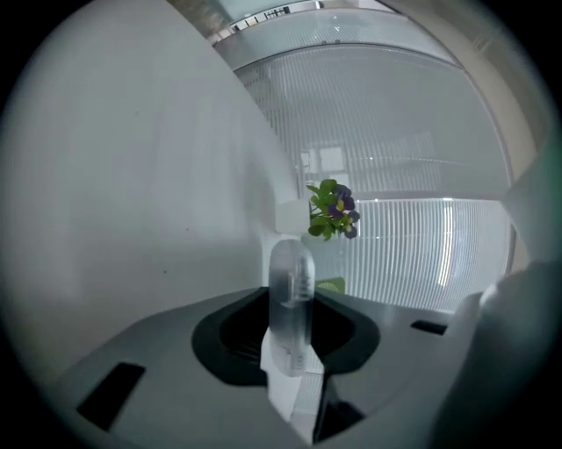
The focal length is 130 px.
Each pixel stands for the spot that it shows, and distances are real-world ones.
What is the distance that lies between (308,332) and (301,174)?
0.541 m

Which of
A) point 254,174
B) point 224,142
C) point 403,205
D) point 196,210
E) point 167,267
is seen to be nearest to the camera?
point 167,267

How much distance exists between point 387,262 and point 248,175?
60.1 cm

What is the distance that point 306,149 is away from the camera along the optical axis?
1.706ft

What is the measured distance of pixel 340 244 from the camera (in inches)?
20.04

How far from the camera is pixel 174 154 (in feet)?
0.233

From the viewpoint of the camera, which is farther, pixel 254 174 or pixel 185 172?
pixel 254 174

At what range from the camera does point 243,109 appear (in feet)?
0.507

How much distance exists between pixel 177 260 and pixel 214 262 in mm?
36

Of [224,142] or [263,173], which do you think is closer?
[224,142]

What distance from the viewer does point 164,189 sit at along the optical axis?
6.7cm

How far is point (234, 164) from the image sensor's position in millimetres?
141

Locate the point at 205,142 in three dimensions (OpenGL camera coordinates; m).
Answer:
(-0.067, 0.073, -0.098)

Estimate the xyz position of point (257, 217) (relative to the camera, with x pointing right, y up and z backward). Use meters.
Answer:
(-0.034, 0.009, -0.191)

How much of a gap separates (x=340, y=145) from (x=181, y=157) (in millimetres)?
584

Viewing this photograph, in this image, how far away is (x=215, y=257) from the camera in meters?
0.109

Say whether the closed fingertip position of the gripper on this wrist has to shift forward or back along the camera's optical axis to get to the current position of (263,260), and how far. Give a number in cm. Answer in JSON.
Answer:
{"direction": "forward", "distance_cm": 9.3}

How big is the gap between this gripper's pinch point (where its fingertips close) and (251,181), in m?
0.141

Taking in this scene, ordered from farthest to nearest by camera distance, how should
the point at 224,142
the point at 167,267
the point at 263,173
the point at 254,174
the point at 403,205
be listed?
the point at 403,205, the point at 263,173, the point at 254,174, the point at 224,142, the point at 167,267

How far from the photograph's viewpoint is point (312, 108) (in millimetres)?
493

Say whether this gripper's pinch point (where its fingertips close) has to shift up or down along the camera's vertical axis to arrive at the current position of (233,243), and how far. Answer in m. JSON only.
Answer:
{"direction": "up", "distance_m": 0.033}

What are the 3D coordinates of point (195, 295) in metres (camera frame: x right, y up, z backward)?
(-0.065, -0.055, -0.083)

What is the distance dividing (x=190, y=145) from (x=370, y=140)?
0.631 m

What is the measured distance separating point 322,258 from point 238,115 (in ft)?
1.771

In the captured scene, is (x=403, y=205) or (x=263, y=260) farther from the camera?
(x=403, y=205)

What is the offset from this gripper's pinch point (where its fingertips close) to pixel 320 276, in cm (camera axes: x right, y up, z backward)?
(16.0, -17.6, -43.1)

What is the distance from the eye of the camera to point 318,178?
20.32 inches
